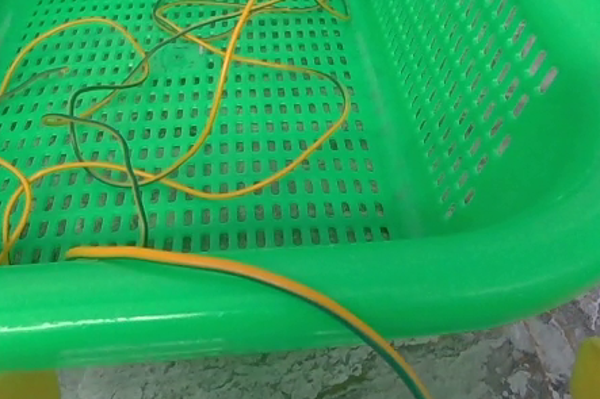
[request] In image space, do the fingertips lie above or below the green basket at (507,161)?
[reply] Below
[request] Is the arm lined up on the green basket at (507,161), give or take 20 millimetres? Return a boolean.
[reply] False
